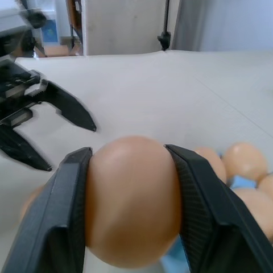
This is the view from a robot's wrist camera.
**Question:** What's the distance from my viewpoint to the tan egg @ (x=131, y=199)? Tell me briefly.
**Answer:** About 7.2 centimeters.

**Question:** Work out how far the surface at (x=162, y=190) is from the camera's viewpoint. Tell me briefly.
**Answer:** The camera is 7.6 centimeters from the surface at (x=162, y=190).

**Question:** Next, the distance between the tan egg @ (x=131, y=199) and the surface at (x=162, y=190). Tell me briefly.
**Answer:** I'd say 1.1 centimeters.

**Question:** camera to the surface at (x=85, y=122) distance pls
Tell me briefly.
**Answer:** 21.7 centimeters, roughly.

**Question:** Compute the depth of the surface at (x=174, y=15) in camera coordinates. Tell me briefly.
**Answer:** The camera is 100.4 centimeters from the surface at (x=174, y=15).

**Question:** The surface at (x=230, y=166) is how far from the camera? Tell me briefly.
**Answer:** The surface at (x=230, y=166) sits about 22.7 centimeters away.

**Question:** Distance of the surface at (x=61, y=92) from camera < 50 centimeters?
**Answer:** yes

